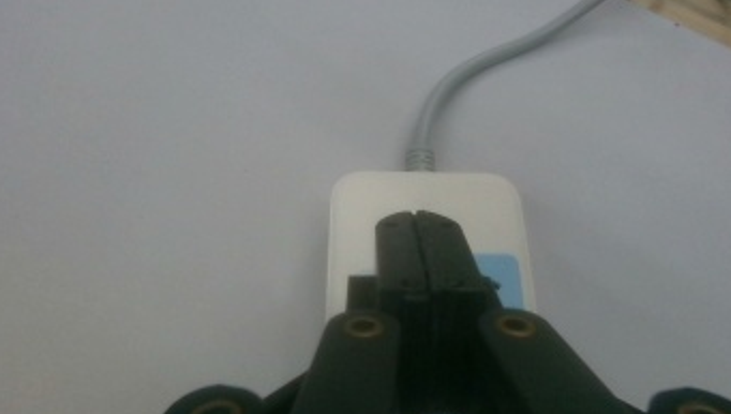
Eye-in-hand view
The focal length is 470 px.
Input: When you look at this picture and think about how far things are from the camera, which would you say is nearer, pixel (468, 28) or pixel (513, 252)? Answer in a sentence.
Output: Of pixel (468, 28) and pixel (513, 252), the one in front from the camera's view is pixel (513, 252).
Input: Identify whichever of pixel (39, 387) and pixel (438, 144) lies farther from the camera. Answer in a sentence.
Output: Comparing how far pixel (39, 387) and pixel (438, 144) are from the camera, the farther is pixel (438, 144).
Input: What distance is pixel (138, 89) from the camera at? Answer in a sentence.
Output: In camera coordinates, pixel (138, 89) has a depth of 8.8 inches.
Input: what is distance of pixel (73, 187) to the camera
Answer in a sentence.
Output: By my estimate, pixel (73, 187) is 7.9 inches from the camera.
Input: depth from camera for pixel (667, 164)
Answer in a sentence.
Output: In camera coordinates, pixel (667, 164) has a depth of 8.4 inches.
